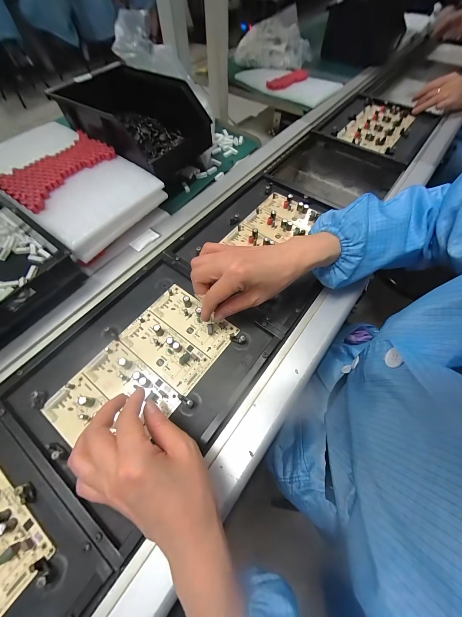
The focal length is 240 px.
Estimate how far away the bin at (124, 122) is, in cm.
44.9
